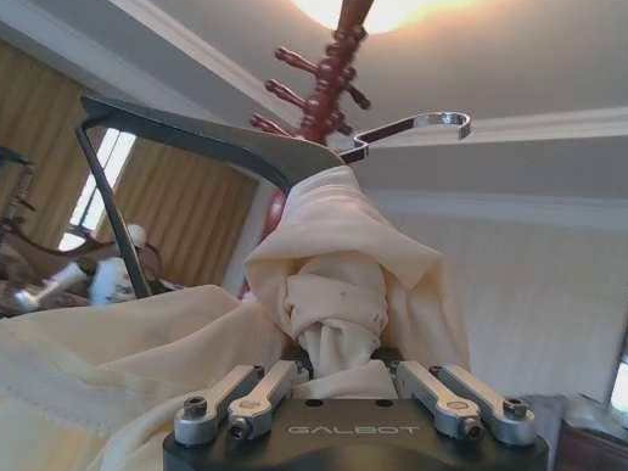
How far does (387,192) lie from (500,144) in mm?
2062

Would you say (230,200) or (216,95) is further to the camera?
(230,200)

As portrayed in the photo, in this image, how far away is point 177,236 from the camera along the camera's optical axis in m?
5.271

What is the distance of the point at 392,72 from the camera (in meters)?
3.139

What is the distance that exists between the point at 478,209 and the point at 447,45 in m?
2.000

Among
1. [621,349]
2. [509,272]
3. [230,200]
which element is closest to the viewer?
[621,349]

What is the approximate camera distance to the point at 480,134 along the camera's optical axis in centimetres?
330.0

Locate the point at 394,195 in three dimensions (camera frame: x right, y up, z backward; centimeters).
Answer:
(87.8, 43.4, -518.7)

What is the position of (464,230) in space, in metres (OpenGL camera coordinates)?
(1.380, 0.043, -4.372)

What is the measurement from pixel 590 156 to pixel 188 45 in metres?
2.928

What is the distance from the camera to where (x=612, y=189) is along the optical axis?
10.843 ft

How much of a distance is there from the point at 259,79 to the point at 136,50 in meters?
1.032

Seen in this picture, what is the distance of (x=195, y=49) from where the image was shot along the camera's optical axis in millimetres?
3671

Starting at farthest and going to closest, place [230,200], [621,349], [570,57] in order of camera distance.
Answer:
[230,200] > [621,349] > [570,57]

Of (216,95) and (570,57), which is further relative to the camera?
(216,95)

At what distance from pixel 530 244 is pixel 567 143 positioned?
3.740 feet

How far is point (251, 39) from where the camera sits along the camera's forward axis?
133.02 inches

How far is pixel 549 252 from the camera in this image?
3.717m

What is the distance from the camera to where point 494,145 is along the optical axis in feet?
10.884

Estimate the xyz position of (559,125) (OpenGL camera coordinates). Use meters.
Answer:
(1.505, 0.673, -2.920)

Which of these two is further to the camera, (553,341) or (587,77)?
(553,341)

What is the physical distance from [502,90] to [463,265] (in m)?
1.758

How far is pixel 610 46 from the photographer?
2247 millimetres
